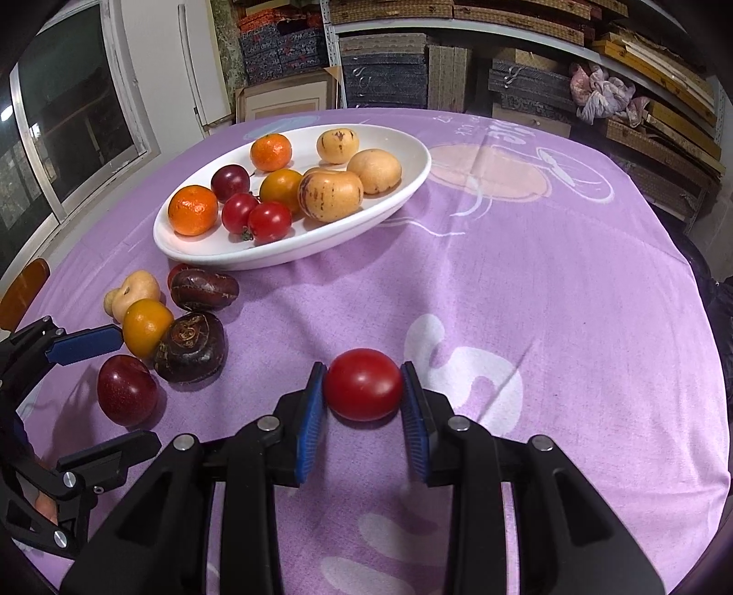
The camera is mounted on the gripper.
Can you tell how far pixel column 316, row 307 is from the camera in centimetres? Round it. Write numbers in words. Sixteen centimetres.
If I'm looking through this camera, how far away is the red tomato seen at column 362, row 383 in centimetres? Round it. Write numbers in words. Ten centimetres.
need distance pixel column 311, row 64 to pixel column 374, row 417
(in centimetres) Round it. Write numbers in words. One hundred fifty-seven centimetres.
